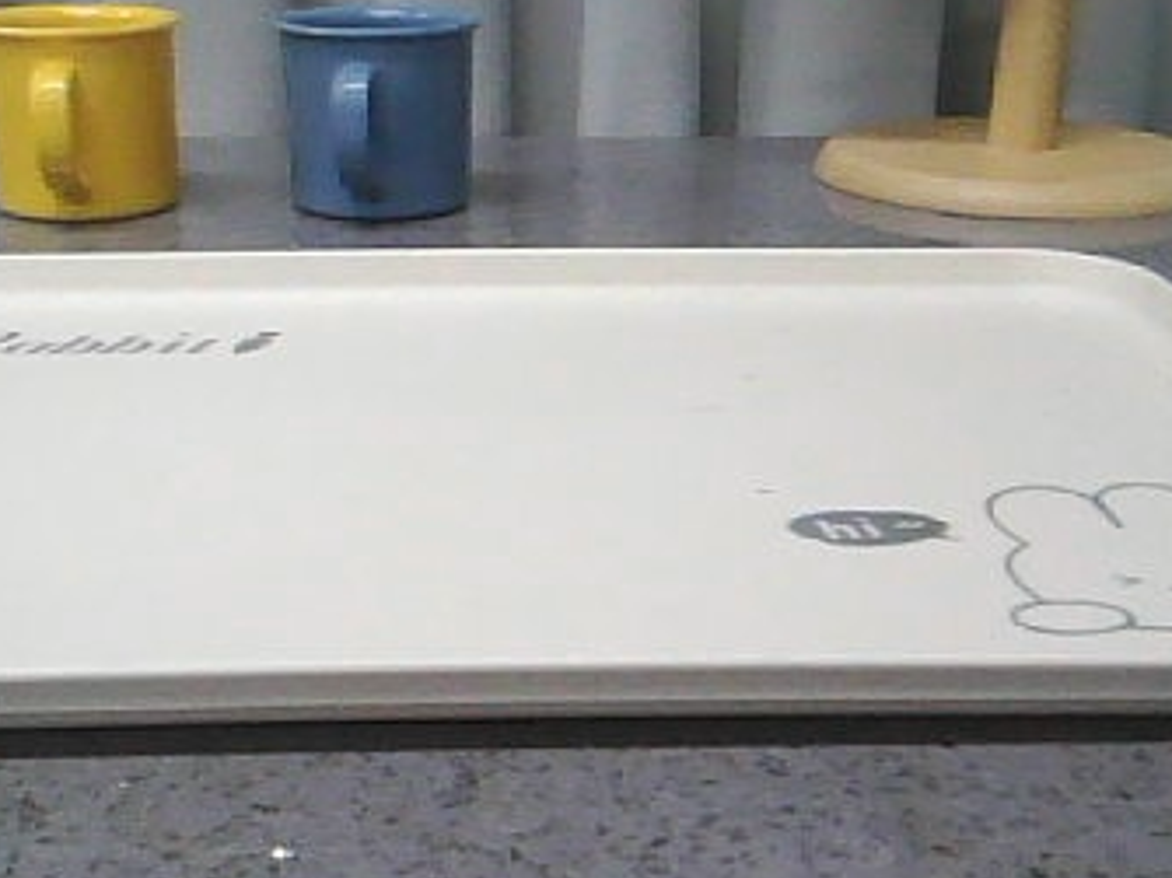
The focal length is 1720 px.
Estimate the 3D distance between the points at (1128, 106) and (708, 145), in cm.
19.4
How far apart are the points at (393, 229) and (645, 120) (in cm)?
20.2
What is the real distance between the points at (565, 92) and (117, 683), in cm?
61.7
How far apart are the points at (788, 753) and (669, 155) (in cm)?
55.0
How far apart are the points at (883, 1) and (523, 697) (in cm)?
58.0
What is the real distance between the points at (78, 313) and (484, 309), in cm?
11.8
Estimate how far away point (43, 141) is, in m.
0.580
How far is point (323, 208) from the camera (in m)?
0.617
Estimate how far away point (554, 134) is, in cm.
83.2
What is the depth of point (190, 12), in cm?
75.4
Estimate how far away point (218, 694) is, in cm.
26.6
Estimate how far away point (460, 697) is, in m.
0.268
